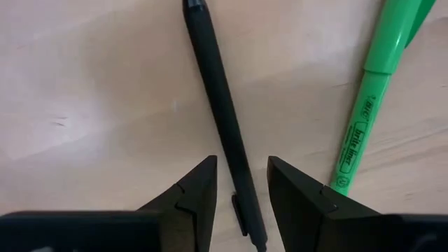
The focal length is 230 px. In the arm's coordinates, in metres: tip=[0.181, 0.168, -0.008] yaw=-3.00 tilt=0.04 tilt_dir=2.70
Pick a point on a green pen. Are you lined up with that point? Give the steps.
Green pen: pixel (404, 12)
Spot straight below the gripper: (245, 163)
Offset right in the image ≈ 0.058 m
Offset up in the image ≈ 0.067 m
Image right, in the arm's axes = (cos(yaw), sin(yaw)) = (cos(-3.00), sin(-3.00)) = (-0.990, -0.141)
Image up, in the arm's axes = (-sin(yaw), cos(yaw)) = (0.141, -0.990)
Move = offset right × image right + offset up × image up = 0.058 × (-0.990, -0.141) + 0.067 × (0.141, -0.990) = (-0.048, -0.075) m
New position = tip + move = (0.181, 0.168) + (-0.048, -0.075) = (0.133, 0.093) m
Length of the move = √((-0.048)² + (-0.075)²) = 0.089 m
Lined up (within 0.02 m)? 0.089 ≥ 0.02, so no
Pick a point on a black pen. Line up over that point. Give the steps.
Black pen: pixel (197, 15)
Spot straight below the gripper: (245, 163)
Offset right in the image ≈ -0.021 m
Offset up in the image ≈ 0.067 m
Image right, in the arm's axes = (cos(yaw), sin(yaw)) = (cos(-3.00), sin(-3.00)) = (-0.990, -0.141)
Image up, in the arm's axes = (-sin(yaw), cos(yaw)) = (0.141, -0.990)
Move = offset right × image right + offset up × image up = -0.021 × (-0.990, -0.141) + 0.067 × (0.141, -0.990) = (0.030, -0.063) m
New position = tip + move = (0.181, 0.168) + (0.030, -0.063) = (0.211, 0.105) m
Length of the move = √(0.030² + (-0.063)²) = 0.070 m
Lined up to begin with (within 0.02 m)? 0.070 ≥ 0.02, so no
